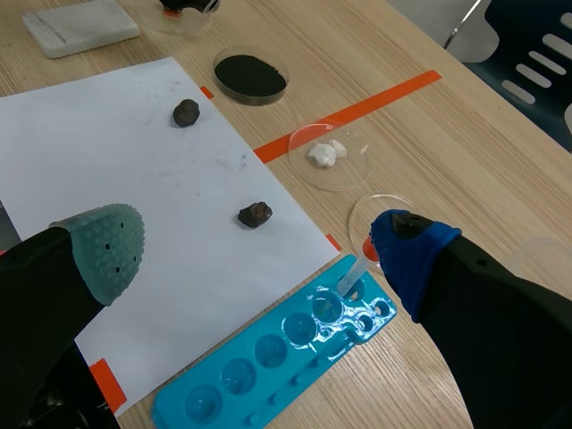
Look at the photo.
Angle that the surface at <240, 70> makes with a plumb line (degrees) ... 88
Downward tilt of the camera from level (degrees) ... 58
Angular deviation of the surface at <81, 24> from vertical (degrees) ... 89
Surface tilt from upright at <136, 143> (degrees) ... 90
